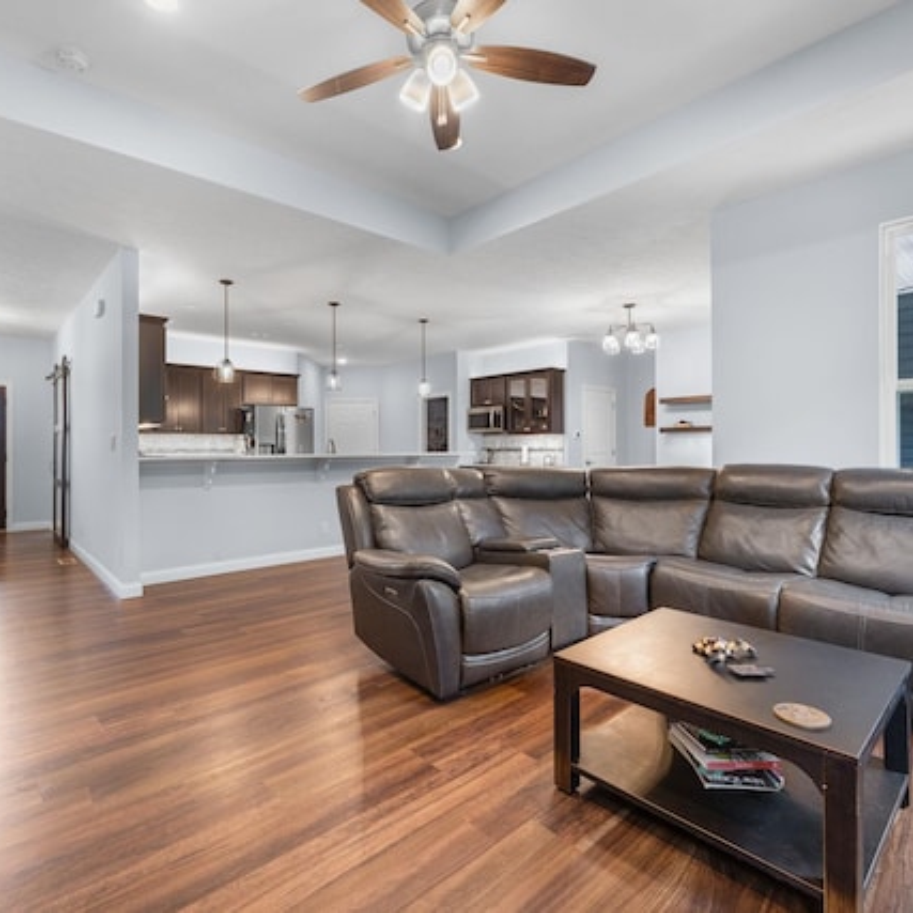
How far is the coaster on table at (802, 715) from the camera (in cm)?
145.6
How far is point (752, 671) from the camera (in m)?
1.727
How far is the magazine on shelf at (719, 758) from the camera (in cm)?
168.3
